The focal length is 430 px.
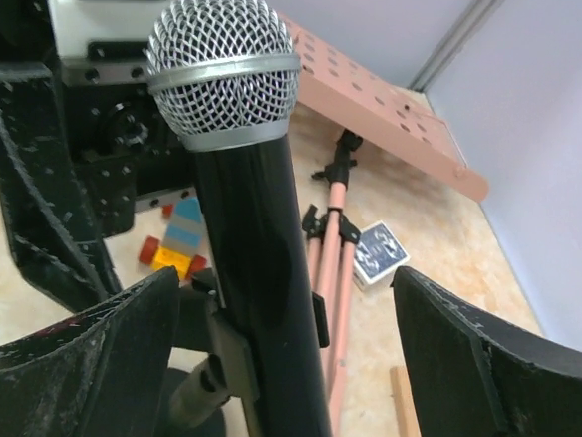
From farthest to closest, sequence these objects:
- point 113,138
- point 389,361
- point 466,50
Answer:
point 466,50, point 389,361, point 113,138

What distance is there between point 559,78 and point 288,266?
2.304ft

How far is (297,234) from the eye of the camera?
0.492 feet

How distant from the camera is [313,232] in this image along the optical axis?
1.649ft

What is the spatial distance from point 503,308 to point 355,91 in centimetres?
38.2

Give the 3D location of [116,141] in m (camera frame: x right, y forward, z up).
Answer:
(-0.085, 0.211, 0.038)

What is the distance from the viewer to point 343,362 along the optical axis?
417 mm

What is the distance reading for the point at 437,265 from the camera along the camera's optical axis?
1.969 feet

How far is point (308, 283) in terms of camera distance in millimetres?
159

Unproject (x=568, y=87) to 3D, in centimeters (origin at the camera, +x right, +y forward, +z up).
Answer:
(42.5, 64.6, 20.0)

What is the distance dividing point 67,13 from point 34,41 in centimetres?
3.0

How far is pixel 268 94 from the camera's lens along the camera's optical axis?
0.130 m

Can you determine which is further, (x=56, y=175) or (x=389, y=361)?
(x=389, y=361)

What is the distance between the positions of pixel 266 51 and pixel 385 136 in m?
0.437

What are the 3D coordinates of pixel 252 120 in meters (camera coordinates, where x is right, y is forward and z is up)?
(-0.012, 0.133, 0.030)

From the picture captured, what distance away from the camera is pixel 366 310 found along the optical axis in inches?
19.80

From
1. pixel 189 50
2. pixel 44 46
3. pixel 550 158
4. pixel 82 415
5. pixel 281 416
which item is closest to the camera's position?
pixel 82 415

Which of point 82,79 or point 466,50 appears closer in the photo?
point 82,79

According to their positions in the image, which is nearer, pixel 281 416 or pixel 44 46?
pixel 281 416

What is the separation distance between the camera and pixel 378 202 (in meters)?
0.624

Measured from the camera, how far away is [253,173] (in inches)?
5.33

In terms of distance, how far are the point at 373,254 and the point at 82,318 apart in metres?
0.459

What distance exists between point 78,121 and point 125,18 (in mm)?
51
